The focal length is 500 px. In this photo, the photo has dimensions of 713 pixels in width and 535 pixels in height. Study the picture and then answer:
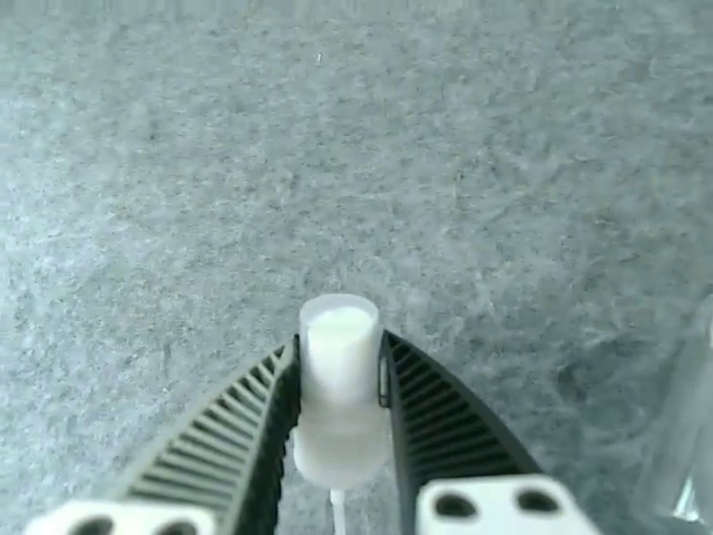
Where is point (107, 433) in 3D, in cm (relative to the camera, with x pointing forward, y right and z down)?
(21.3, -10.5, 6.8)

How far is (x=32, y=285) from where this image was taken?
24.6 cm

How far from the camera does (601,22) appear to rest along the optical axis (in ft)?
0.783

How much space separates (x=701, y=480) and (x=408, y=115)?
0.609 ft

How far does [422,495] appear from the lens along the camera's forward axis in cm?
7.1

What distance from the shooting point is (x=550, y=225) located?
208mm

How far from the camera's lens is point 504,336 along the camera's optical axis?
197mm

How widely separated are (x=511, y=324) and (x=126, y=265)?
177 millimetres

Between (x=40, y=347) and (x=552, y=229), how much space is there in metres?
0.234

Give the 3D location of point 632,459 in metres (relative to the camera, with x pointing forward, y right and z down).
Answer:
(0.175, 0.096, 0.065)

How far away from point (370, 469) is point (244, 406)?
5.0cm

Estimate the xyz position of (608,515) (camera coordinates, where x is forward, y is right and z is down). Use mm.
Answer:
(171, 86, 83)

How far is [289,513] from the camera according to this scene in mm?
189

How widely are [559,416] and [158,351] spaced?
0.545 feet

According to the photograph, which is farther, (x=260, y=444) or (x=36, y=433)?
(x=36, y=433)

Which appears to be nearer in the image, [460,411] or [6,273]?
[460,411]

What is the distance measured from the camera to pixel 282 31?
275mm

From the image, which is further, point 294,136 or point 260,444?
point 294,136

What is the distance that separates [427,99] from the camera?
24.1 cm

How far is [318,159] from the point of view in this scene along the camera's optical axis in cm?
24.1

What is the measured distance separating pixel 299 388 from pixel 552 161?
157 millimetres
